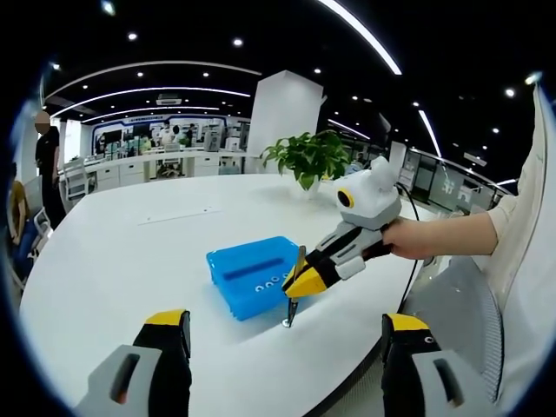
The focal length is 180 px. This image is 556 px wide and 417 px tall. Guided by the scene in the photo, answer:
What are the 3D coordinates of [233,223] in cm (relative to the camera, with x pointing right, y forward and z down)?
(-15.8, 51.2, -0.4)

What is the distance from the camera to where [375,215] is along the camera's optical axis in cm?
18.5

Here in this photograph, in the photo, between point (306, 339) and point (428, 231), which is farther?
point (306, 339)

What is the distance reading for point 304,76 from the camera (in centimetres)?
242.8

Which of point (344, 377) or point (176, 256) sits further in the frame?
point (176, 256)

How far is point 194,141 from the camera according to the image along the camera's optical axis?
15.142ft

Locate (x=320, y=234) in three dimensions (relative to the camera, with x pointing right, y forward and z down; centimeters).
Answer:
(9.4, 53.4, 2.9)

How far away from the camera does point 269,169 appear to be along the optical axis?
2.730 meters

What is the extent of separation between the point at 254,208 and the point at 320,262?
48.1 cm

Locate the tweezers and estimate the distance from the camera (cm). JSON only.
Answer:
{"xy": [290, 313], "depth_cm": 22.8}

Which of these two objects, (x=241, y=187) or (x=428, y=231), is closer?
(x=428, y=231)

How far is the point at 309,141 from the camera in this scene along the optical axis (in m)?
0.732

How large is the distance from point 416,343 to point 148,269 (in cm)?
40.0

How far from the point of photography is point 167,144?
331.1 cm

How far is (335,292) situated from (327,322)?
77 mm

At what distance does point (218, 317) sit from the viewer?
23.0cm

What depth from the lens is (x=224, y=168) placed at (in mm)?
3544

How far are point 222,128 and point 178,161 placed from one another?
75.66 inches
